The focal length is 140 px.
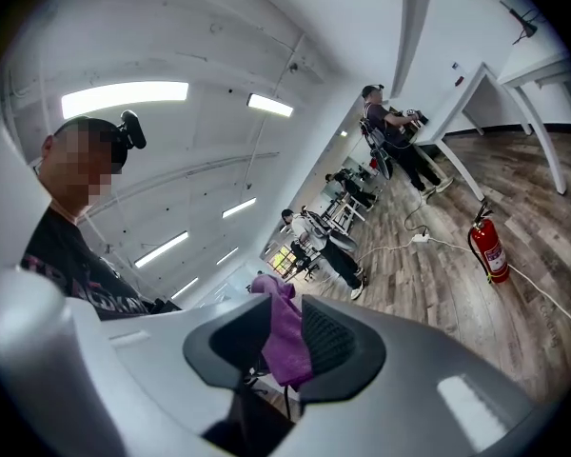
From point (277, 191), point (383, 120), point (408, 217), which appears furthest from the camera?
point (277, 191)

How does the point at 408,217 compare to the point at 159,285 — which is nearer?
the point at 408,217

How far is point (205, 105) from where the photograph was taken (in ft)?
5.323

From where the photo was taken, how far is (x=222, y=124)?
214.2cm

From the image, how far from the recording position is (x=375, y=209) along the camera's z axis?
3.375 meters

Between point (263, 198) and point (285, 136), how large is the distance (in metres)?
2.350

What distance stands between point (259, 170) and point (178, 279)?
15.664 ft

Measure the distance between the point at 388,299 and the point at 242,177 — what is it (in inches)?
167.97

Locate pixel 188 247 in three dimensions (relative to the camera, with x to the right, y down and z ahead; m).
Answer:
(-3.214, 0.631, 4.296)

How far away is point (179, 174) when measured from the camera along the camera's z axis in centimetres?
213.8

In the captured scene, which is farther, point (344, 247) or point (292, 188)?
point (292, 188)

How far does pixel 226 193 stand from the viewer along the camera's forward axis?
13.133ft

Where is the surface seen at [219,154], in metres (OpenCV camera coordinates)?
(-1.377, -1.522, 2.649)

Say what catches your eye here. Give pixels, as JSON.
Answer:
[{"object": "red fire extinguisher", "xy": [486, 252]}]

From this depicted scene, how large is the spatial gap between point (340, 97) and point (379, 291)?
404.0 cm

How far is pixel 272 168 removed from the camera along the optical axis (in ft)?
14.858

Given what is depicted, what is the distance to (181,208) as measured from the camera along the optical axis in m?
2.979

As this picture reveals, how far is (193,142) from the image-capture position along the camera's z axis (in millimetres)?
1994
